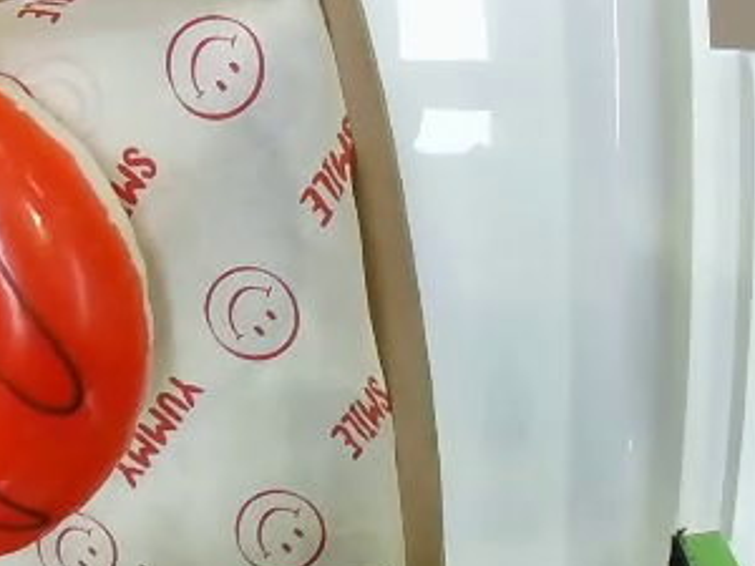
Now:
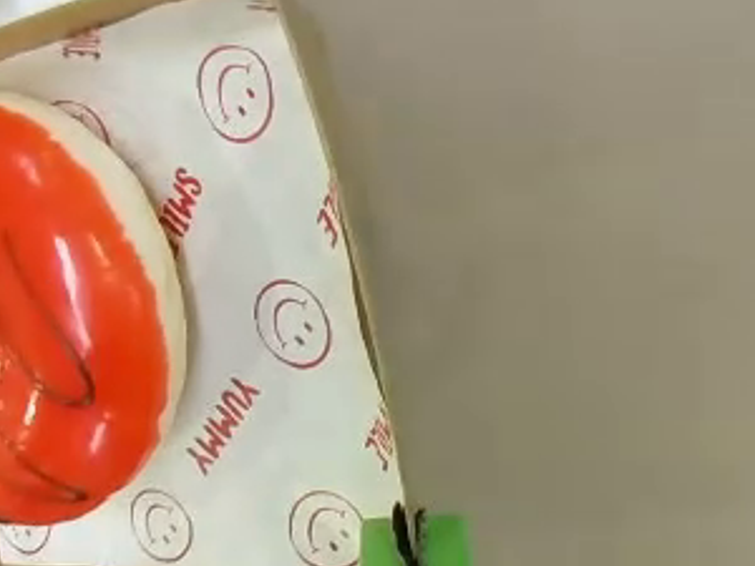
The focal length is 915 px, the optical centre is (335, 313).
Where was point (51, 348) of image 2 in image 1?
moved
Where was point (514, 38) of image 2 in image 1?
out of view
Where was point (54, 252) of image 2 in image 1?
moved
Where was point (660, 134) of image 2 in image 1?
out of view
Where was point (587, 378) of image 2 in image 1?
out of view
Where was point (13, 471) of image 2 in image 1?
moved
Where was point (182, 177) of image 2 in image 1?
moved
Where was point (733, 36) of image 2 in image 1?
out of view
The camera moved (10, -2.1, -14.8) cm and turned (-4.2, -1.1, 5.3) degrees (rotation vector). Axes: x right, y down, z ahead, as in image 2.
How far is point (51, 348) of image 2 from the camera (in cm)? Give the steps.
Same point in image 1: it moved, so can't triangulate
Estimated depth ~ 15.6 cm
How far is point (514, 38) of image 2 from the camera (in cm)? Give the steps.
Same point in image 1: out of view, so can't triangulate
Estimated depth ~ 28.0 cm
